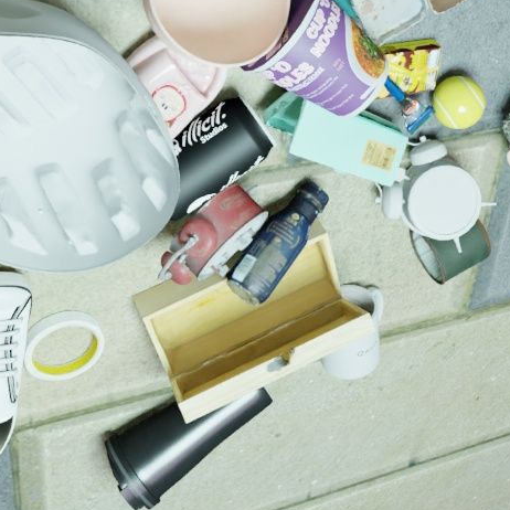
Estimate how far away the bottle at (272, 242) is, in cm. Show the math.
Opposite edges: (320, 187), (240, 297)
True size ≈ 16.3 cm
Size in pixels = √((320 − 240)² + (297 − 187)²) = 136 px
Focal length ≈ 1010 px
Depth = focal length × true size / size in pixels = 1010 × 16.3 / 136 = 121.1 cm
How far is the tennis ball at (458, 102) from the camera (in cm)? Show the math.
Opposite edges: (458, 74), (458, 129)
True size ≈ 6.7 cm
Size in pixels = 129 − 74 = 55 px
Depth = focal length × true size / size in pixels = 1010 × 6.7 / 55 = 123.0 cm
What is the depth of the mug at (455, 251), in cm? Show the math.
Opposite edges: (415, 254), (491, 243)
True size ≈ 10.4 cm
Size in pixels = √((491 − 415)² + (254 − 243)²) = 77 px
Depth = focal length × true size / size in pixels = 1010 × 10.4 / 77 = 136.4 cm
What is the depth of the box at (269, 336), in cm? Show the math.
Opposite edges: (160, 360), (338, 277)
True size ≈ 24.4 cm
Size in pixels = √((338 − 160)² + (360 − 277)²) = 196 px
Depth = focal length × true size / size in pixels = 1010 × 24.4 / 196 = 125.7 cm
